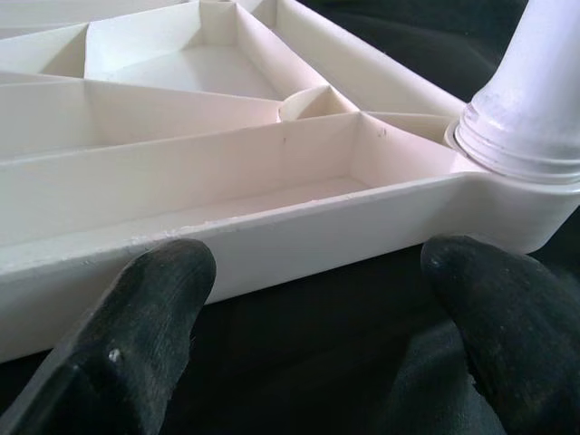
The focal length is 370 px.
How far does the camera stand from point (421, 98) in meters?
0.173

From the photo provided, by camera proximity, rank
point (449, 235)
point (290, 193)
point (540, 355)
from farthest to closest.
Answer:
point (290, 193), point (449, 235), point (540, 355)

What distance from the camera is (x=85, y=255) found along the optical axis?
0.080 m

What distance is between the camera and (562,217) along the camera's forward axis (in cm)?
11.6

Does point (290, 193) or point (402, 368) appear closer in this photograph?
point (402, 368)

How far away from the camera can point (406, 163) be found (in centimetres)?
13.7

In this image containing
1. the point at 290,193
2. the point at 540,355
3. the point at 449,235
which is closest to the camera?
the point at 540,355

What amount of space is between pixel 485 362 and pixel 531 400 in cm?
1.1

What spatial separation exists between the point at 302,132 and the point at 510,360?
10.4 centimetres

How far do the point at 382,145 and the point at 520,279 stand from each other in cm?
8.6

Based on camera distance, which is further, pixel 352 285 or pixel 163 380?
pixel 352 285

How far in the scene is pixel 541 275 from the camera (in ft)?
0.226

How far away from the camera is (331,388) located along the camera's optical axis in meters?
0.093

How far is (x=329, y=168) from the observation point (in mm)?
159

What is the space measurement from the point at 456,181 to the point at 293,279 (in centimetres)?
5.7

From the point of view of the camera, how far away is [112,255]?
0.270 ft

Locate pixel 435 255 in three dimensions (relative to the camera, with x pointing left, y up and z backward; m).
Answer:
(-0.035, -0.010, -0.089)

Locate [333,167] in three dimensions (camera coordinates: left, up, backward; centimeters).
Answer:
(-1.9, 2.0, -15.9)

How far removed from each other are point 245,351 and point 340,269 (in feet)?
0.128

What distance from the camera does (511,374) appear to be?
0.064m

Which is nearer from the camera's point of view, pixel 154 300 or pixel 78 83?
pixel 154 300

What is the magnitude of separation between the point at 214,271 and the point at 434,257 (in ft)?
0.174

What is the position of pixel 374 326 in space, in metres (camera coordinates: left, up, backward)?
(-0.025, -0.033, -0.107)
